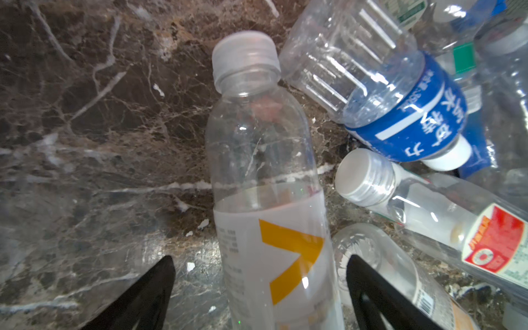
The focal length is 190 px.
Input: Project the centers of the white-labelled bottle near (x=270, y=212) and the blue-labelled bottle near (x=351, y=57) onto the image's horizontal axis. Which end of the resulting interval, right or left, comes from the white-labelled bottle near (x=270, y=212)?
Output: left
Input: Which vertical edge of the picture, right or left, is furthest from the blue-labelled bottle near (x=351, y=57)?
Output: left
